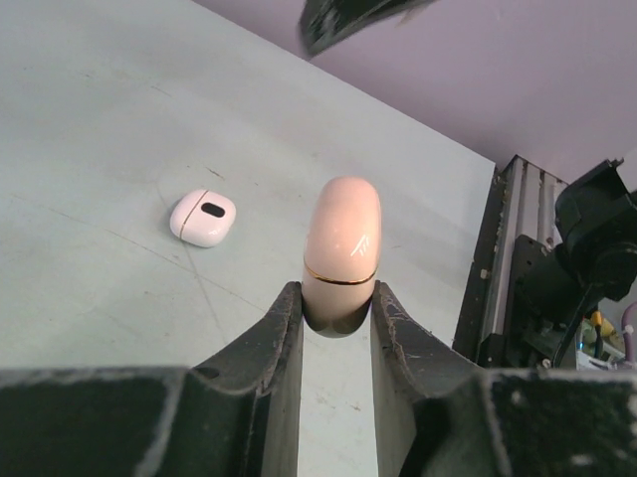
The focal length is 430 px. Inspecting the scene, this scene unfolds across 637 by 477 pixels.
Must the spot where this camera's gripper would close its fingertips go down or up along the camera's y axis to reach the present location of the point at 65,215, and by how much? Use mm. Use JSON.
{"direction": "up", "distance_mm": 36}

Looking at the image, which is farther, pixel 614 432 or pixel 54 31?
pixel 54 31

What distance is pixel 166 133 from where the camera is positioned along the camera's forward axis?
0.438 metres

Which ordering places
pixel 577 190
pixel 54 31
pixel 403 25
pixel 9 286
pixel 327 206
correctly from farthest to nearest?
pixel 403 25
pixel 54 31
pixel 577 190
pixel 9 286
pixel 327 206

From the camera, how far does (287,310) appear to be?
0.113 meters

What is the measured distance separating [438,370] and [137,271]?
291 mm

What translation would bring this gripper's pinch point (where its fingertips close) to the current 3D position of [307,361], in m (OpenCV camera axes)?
(-0.016, 0.071, 0.162)

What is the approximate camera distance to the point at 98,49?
1.651 ft

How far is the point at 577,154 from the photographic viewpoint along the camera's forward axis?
0.614 meters

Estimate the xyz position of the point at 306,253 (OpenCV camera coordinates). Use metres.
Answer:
(-0.003, 0.004, 0.126)

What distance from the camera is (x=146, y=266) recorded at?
1.070 ft

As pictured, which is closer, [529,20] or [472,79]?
[529,20]

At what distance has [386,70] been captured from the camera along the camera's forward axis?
0.658 metres

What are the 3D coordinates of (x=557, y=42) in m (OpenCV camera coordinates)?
(0.319, -0.262, 0.544)

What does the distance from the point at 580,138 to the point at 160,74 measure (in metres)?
0.577

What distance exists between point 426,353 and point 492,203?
0.521 m

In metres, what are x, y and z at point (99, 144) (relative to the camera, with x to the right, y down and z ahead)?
(-0.197, -0.085, 0.399)

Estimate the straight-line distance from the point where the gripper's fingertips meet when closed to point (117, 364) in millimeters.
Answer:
190

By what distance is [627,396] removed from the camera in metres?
0.032

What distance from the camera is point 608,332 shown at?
1.373 ft

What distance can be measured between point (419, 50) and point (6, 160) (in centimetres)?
52.6

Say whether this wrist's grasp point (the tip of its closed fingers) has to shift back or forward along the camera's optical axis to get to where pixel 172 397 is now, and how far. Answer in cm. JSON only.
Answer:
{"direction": "back", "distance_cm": 11.1}

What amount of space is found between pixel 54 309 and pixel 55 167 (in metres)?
0.141

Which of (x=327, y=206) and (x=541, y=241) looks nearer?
(x=327, y=206)

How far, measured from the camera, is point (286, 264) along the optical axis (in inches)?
14.48

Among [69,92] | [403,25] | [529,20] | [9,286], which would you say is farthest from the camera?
[403,25]

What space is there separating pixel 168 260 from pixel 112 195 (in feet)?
0.267
